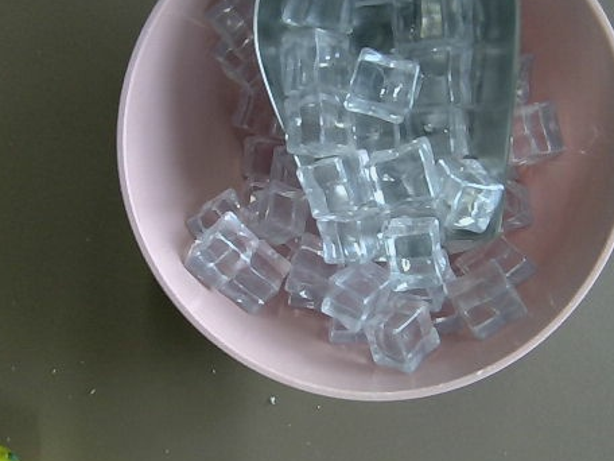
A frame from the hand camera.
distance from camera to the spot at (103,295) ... 0.337 m
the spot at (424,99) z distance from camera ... 0.249 m
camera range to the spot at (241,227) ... 0.273 m
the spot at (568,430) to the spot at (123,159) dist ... 0.269 m
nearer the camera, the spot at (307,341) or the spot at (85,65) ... the spot at (307,341)
